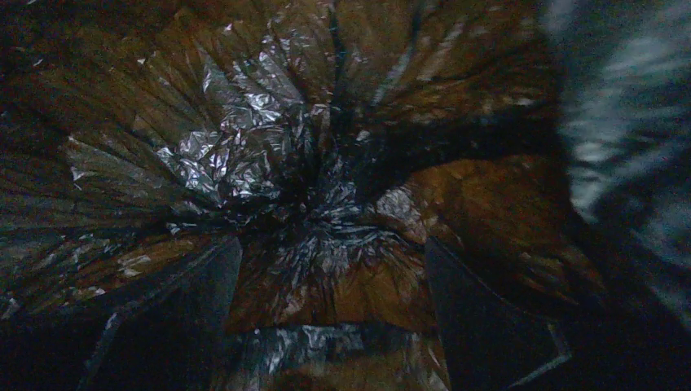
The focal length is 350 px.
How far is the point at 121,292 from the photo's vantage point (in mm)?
87

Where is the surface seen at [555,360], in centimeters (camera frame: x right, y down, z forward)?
(3.4, 2.6, 5.7)

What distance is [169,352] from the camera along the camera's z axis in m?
0.09

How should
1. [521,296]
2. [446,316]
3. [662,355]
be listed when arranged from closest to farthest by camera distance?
[662,355] < [521,296] < [446,316]

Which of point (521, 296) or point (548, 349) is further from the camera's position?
point (521, 296)

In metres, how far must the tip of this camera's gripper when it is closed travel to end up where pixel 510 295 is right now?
0.08

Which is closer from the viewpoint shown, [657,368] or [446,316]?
[657,368]

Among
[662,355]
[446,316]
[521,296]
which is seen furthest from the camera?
[446,316]

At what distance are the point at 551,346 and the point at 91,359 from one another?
0.259 feet

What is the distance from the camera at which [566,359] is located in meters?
0.06

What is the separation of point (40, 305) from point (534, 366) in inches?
6.13

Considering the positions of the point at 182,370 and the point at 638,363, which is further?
the point at 182,370

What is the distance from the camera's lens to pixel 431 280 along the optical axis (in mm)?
136

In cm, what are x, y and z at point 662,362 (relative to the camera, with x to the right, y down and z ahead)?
(3.8, 2.0, 4.2)

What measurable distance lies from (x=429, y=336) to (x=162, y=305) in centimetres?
12.3

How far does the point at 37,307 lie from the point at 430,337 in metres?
0.16

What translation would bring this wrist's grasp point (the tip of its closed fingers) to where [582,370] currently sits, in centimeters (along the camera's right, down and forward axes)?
(4.4, 0.8, -9.4)

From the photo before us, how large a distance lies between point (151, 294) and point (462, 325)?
0.272ft

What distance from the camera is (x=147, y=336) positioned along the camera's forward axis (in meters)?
0.08

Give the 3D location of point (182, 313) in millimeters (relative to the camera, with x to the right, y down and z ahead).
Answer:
(-45, 31, 94)

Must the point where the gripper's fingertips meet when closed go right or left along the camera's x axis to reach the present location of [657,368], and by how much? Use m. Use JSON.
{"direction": "right", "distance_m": 0.045}

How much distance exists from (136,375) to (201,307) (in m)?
0.03

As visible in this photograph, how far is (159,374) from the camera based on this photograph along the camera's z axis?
0.08m

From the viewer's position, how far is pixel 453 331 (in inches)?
4.28

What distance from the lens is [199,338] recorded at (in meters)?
0.11

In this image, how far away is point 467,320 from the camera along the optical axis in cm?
9.7
